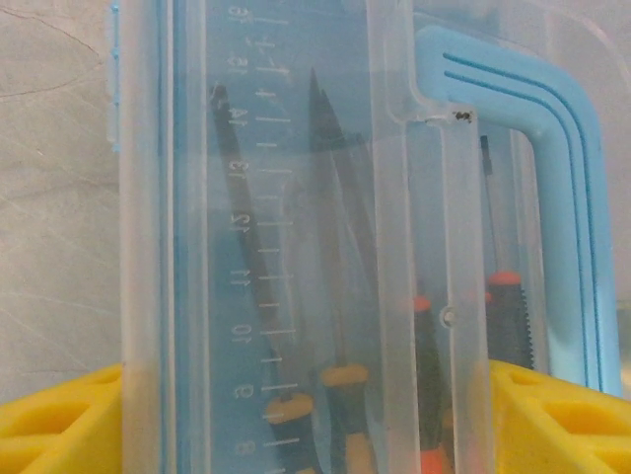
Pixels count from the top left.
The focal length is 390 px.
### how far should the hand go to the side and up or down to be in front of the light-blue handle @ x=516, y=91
Needs 2.2 inches right and 2.5 inches up to point at the light-blue handle @ x=516, y=91.

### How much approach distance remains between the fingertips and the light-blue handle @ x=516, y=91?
Approximately 1.7 inches.

